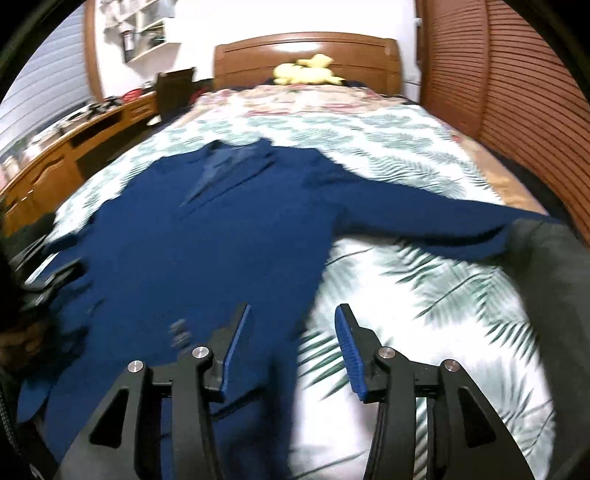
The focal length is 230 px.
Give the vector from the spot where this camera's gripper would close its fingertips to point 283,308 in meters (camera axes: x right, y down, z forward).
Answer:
(-0.011, 0.019, 0.076)

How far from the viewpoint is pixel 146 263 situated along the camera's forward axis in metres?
0.248

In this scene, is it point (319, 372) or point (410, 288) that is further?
point (410, 288)

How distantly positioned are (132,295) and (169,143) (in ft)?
2.270

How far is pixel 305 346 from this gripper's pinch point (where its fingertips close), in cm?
6.6

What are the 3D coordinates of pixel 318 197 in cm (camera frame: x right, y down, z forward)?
(3.4, -6.9, 31.5)

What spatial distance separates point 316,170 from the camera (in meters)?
0.381

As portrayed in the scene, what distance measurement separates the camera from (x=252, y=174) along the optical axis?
401 millimetres

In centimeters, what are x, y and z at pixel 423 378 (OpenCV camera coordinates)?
(4.7, 4.7, 6.3)

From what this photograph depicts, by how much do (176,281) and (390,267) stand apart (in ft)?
0.776

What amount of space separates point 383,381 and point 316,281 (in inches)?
6.43

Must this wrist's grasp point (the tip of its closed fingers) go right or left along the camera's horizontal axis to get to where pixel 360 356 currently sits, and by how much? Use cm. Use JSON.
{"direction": "right", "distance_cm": 2.3}

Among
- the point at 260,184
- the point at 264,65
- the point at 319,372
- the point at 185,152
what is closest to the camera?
the point at 319,372

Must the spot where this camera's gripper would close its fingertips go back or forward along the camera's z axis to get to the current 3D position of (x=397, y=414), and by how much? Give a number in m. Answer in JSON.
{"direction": "back", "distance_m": 0.083}

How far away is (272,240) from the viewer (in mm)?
270

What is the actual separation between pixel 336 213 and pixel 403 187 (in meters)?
0.126

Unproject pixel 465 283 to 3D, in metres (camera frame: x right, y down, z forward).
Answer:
(0.194, 0.041, 0.205)

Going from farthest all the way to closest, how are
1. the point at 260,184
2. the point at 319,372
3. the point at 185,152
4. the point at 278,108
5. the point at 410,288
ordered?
the point at 278,108 > the point at 185,152 > the point at 260,184 > the point at 410,288 > the point at 319,372

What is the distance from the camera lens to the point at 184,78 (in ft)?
3.514

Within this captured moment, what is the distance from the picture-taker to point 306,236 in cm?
26.8

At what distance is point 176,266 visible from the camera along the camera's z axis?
24.5 centimetres

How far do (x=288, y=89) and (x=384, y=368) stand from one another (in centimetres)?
150.5

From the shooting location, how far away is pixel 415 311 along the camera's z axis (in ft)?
0.635

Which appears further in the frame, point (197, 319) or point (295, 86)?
point (295, 86)

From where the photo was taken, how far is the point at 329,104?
961mm

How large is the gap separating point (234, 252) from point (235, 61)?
6.073ft

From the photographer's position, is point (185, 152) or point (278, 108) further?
point (278, 108)
